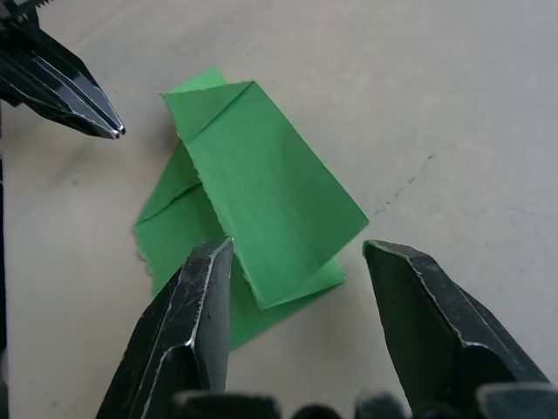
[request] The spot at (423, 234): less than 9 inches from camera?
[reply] Yes.
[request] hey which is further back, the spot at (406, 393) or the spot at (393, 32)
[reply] The spot at (393, 32) is further away.
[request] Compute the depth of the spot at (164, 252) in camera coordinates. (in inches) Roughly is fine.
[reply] Close to 6 inches.
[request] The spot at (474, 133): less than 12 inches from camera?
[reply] Yes.
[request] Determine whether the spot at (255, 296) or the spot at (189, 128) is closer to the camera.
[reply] Pretty sure it's the spot at (255, 296).
